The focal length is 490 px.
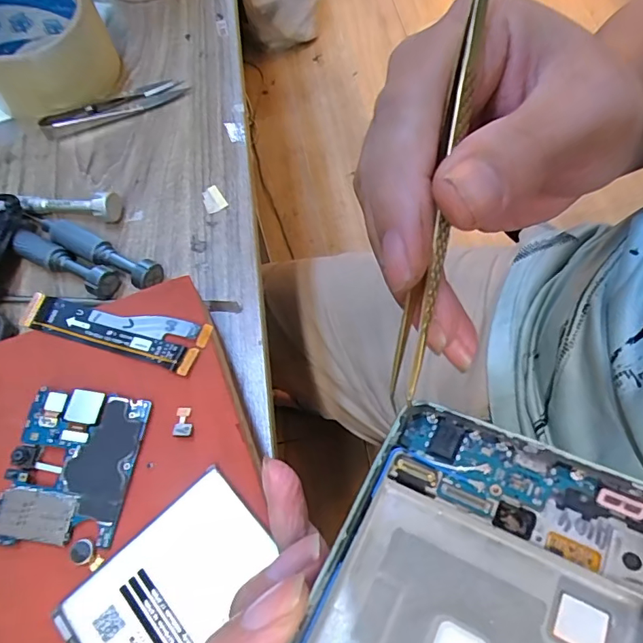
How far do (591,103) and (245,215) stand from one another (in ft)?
0.690

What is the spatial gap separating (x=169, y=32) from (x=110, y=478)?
35.6 centimetres

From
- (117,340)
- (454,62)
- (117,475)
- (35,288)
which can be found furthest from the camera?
(35,288)

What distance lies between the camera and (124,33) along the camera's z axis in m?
0.390

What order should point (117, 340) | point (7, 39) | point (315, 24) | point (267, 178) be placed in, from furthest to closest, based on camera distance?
point (315, 24), point (267, 178), point (7, 39), point (117, 340)

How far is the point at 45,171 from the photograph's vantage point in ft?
1.078

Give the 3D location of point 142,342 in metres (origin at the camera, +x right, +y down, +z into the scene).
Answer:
(-0.083, 0.010, 0.224)

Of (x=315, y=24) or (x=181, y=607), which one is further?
(x=315, y=24)

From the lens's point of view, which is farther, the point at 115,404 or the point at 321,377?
the point at 321,377

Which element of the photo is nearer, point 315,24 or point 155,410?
point 155,410

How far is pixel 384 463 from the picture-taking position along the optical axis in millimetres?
134

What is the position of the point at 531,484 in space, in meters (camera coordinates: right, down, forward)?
(0.054, 0.042, 0.125)

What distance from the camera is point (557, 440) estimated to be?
0.328 m

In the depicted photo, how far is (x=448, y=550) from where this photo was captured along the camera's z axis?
121 millimetres

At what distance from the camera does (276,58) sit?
1.528 metres

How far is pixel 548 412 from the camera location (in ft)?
1.087

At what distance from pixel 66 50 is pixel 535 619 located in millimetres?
388

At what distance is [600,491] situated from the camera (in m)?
0.122

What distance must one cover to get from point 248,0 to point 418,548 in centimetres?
176.4

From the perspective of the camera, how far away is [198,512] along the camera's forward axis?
18.7 cm

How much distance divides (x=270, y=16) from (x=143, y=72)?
1418mm

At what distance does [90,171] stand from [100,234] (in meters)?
0.061

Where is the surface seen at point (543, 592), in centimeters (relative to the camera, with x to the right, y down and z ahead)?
(5.2, 6.3, 11.3)
